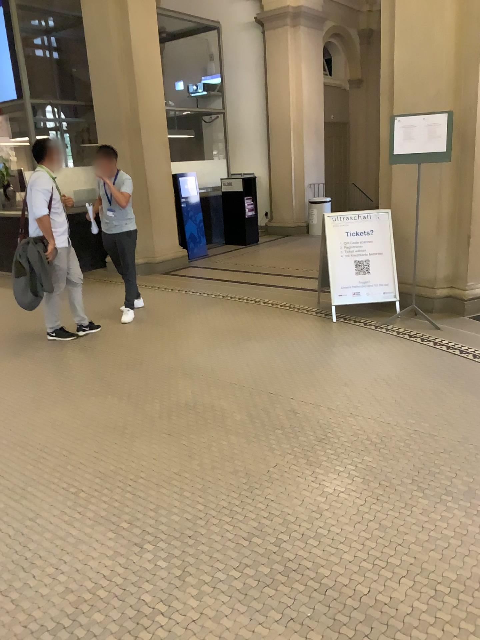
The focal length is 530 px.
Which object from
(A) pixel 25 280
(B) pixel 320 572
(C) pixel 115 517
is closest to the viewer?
(B) pixel 320 572

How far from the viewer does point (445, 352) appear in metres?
4.14

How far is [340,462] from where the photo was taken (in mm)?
2744

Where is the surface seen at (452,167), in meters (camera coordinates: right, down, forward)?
(1.83, -1.31, 4.62)

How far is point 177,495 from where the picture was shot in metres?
2.55

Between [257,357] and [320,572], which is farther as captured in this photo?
[257,357]

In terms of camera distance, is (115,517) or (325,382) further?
(325,382)

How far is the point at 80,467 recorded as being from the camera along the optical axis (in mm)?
2834

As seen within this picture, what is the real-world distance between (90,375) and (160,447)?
134cm

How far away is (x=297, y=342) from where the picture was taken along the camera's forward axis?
457 cm

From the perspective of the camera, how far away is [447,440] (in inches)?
114

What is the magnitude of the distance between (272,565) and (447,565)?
66 centimetres

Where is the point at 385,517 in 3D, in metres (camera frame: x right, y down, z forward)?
(0.62, 0.86, 2.31)

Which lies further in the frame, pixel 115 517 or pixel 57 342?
pixel 57 342

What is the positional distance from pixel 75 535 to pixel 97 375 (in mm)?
1874

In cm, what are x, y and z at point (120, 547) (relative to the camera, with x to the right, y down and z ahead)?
(-50, 96, 222)

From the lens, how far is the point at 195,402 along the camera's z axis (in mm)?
3525

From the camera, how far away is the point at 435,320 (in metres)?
4.88

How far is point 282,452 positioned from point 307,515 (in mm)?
544

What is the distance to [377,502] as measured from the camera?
241 centimetres

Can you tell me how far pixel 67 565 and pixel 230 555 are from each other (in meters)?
0.66

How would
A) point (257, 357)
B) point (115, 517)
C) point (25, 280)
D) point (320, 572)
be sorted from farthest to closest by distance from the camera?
point (25, 280) → point (257, 357) → point (115, 517) → point (320, 572)

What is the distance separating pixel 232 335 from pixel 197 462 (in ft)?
6.90
